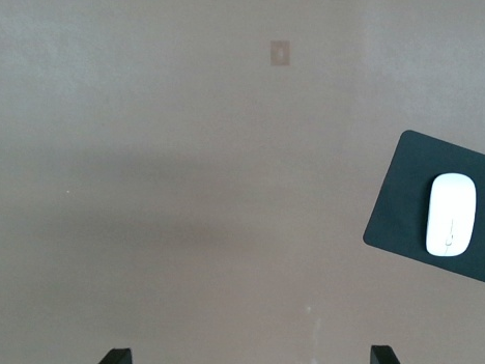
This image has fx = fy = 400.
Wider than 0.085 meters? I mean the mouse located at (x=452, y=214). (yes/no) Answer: No.
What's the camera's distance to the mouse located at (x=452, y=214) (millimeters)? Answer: I'd say 510 millimeters.
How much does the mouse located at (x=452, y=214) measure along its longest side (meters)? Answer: Roughly 0.111 meters.
